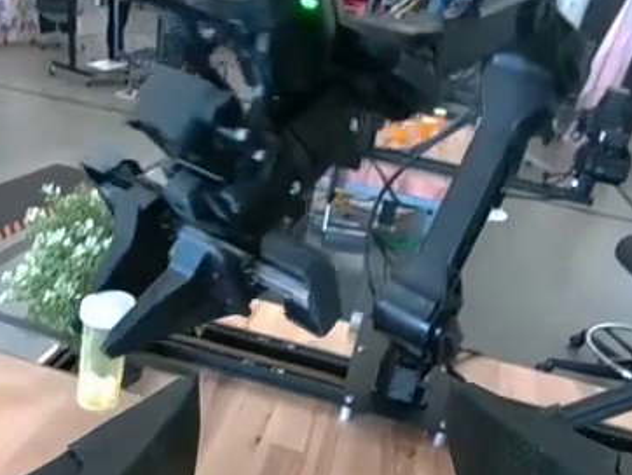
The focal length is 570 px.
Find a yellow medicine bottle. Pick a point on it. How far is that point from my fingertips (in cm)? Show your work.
Where the fingertips would meet: pixel (335, 409), depth ≈ 11.0 cm
Yellow medicine bottle: pixel (100, 351), depth ≈ 29.5 cm
Forward = object depth − fingertip depth = 29.5 − 11.0 = 18.5 cm
Right of the fingertips ≈ -10.5 cm
Down from the fingertips ≈ 0.3 cm
Total distance = √(forward² + right² + down²) = √(18.5² + (-10.5)² + 0.3²) = 21.3 cm
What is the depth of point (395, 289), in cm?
59.1
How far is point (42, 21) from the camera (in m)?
5.851
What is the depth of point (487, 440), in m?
0.089
